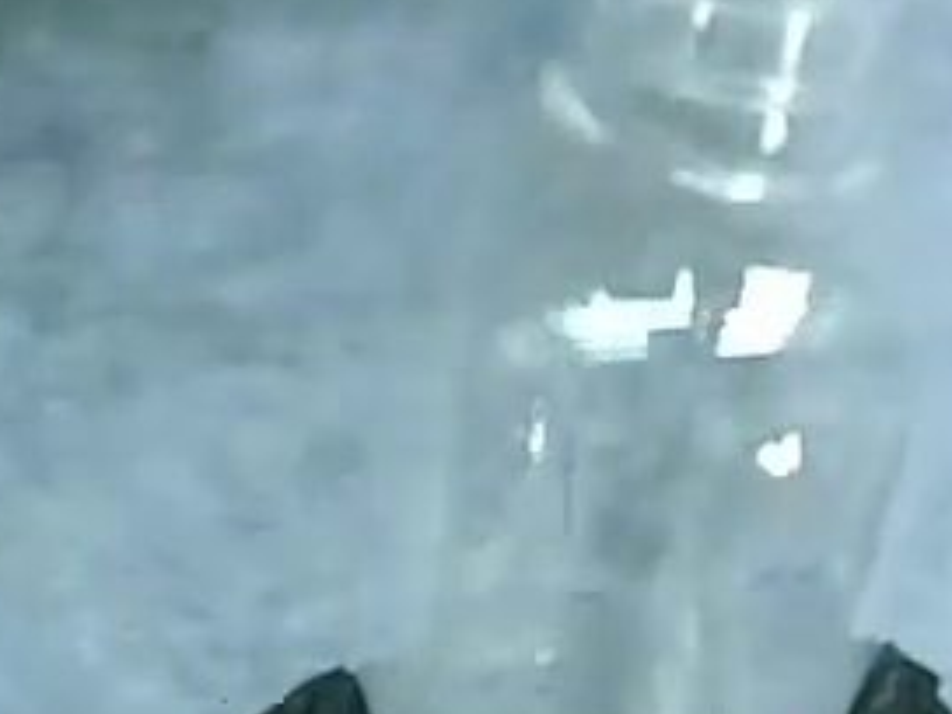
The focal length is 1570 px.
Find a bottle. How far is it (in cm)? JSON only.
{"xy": [684, 372], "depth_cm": 11.8}
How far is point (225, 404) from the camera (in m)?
0.13
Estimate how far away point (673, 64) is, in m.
0.11
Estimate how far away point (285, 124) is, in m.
0.12
